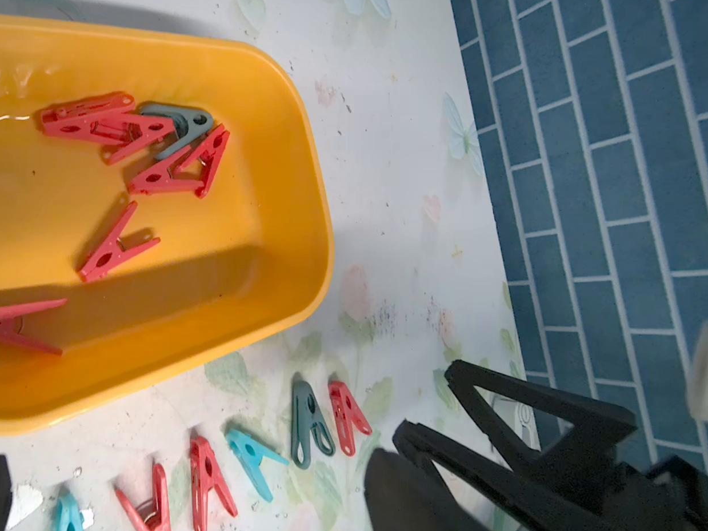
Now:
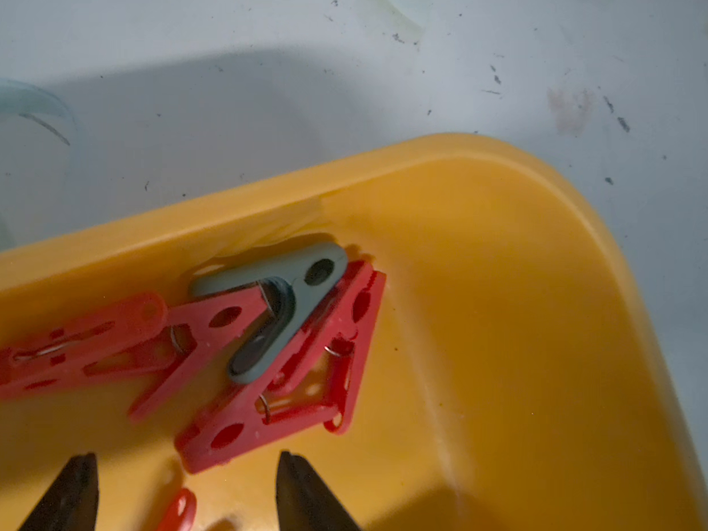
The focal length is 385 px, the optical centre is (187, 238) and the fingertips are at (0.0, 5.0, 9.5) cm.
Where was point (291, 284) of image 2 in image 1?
[187, 121]
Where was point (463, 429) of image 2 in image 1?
[259, 214]
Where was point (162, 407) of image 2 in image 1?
[121, 163]
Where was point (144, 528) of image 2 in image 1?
[107, 220]
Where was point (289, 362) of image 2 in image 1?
[183, 156]
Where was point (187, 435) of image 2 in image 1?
[134, 174]
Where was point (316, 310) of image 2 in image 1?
[197, 138]
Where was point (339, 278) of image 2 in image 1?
[208, 128]
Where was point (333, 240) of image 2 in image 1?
[208, 112]
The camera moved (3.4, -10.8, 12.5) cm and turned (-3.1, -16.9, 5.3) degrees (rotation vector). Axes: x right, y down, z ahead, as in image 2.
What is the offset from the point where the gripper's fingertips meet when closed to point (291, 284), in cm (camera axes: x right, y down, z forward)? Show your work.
In image 1: (187, 121)
Lens distortion: small, but non-square pixels can throw off triangulation
Depth by eye: about 12.9 cm
Right of the camera = (x - centre x) * depth / focal length = (291 - 187) * 12.9 / 385 = 3.5 cm
Down from the camera = (y - centre y) * depth / focal length = (284 - 238) * 12.9 / 385 = 1.5 cm
Offset = (right, down, depth) - fingertips = (3.5, 1.5, 12.9) - (0.0, 5.0, 9.5) = (3.5, -3.5, 3.4) cm
Is that point where the fingertips would close? no
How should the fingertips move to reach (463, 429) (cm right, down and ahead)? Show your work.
In image 1: (259, 214)
Lens distortion: small
With the camera's turn undone = (259, 214) rotated by (3.1, 16.9, -5.3) degrees = (384, 176)
Shift in y = 176 - 429 = -253 px
Pixels from centre = 176 - 238 = -62 px
Depth = (focal length * move down - pixels from centre * move ahead) / shift = (385 * (-10.8) - (-62) * 12.5) / (-253) = (-4158 - (-775)) / (-253) = -3383 / (-253) = 13.4 cm
Right of the camera: about 9.7 cm
Down from the camera: about 6.2 cm
Offset = (right, down, depth) - fingertips = (9.7, 6.2, 13.4) - (0.0, 5.0, 9.5) = (9.7, 1.2, 3.9) cm
Is that point where the fingertips would close? no
